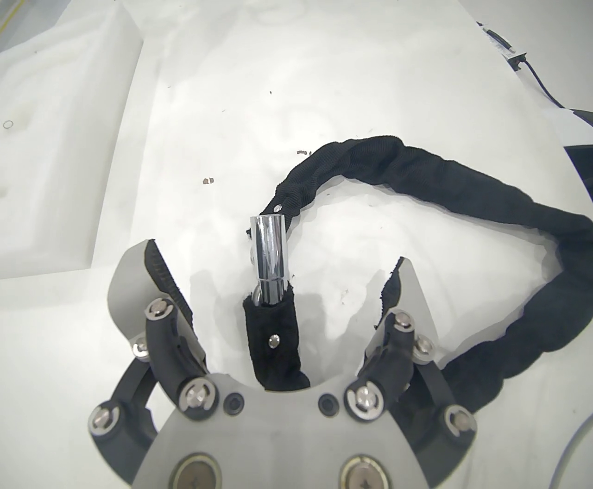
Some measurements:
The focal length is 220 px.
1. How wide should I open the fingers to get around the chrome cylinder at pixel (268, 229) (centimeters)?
1.9 centimeters
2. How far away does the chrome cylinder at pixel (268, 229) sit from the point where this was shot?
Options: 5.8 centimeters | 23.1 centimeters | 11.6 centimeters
11.6 centimeters
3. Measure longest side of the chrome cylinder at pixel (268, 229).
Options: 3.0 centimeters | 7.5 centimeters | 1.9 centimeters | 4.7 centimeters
4.7 centimeters
